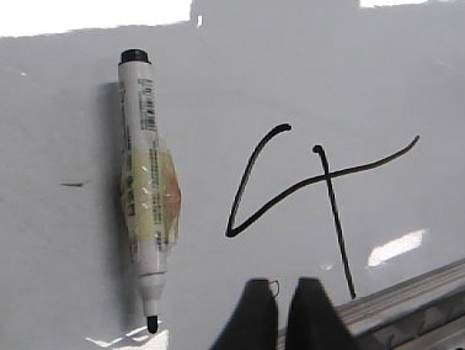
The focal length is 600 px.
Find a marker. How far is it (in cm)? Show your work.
Location: (150, 184)
Edge pixels: (142, 51), (158, 317)
Size in pixels = √((158 - 142)² + (317 - 51)²) = 266 px
Actual size ≈ 13.1 cm
Depth = focal length · actual size / size in pixels = 600 · 13.1 / 266 = 29.5 cm
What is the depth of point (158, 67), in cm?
33.1
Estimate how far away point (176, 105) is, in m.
0.332
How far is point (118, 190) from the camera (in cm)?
30.4
